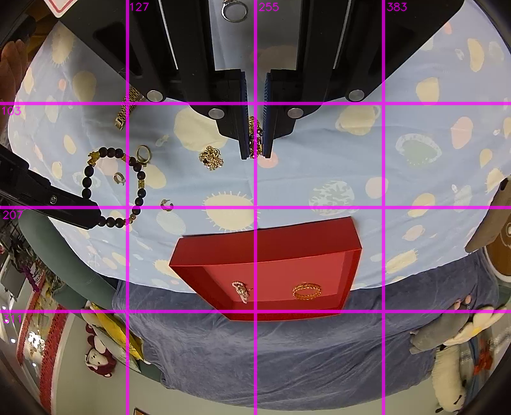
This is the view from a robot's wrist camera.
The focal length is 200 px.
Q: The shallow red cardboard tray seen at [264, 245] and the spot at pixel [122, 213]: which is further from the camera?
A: spot at pixel [122, 213]
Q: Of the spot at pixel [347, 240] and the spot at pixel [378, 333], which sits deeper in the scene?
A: spot at pixel [378, 333]
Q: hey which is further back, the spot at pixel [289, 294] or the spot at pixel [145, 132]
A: spot at pixel [289, 294]
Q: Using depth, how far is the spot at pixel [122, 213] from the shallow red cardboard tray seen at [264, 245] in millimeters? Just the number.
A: 226
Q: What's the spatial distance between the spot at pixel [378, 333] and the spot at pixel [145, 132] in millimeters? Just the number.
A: 1128
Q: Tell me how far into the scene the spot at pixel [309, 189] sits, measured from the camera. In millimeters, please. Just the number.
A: 203
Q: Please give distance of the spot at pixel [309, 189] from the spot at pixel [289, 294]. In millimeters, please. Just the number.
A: 261
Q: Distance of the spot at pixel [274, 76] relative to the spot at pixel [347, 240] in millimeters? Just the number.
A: 185
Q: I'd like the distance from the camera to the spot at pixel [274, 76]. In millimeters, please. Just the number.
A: 66
